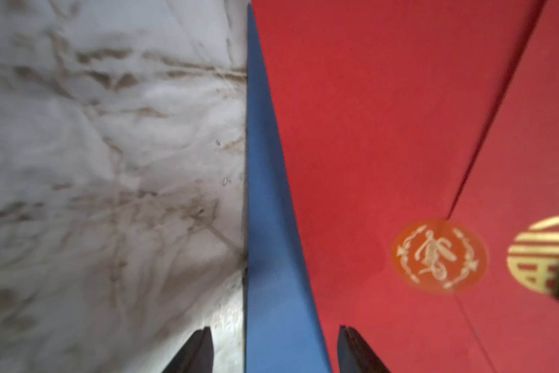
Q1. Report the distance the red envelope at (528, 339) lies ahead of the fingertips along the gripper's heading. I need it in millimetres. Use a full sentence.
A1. Moving straight along its axis, the tool tip reaches the level of the red envelope at (528, 339) after 19 mm.

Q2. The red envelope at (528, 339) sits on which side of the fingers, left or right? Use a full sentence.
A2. With respect to the fingers, the red envelope at (528, 339) is located on the right.

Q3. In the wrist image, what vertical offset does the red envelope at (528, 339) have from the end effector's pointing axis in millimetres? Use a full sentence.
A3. On the wrist cam picture, the red envelope at (528, 339) is away from where the fingers aim, vertically, by 27 mm down.

